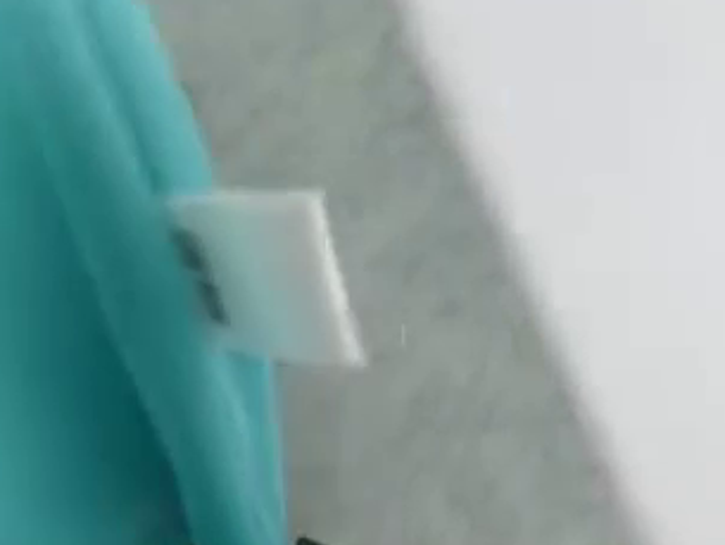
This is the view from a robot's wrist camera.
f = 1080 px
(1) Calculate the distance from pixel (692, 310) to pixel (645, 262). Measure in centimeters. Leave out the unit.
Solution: 2.2
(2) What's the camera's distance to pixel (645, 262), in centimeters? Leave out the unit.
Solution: 34.8
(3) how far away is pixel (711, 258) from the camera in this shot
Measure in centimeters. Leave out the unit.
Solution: 33.7
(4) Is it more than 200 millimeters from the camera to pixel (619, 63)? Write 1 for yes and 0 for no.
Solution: 1
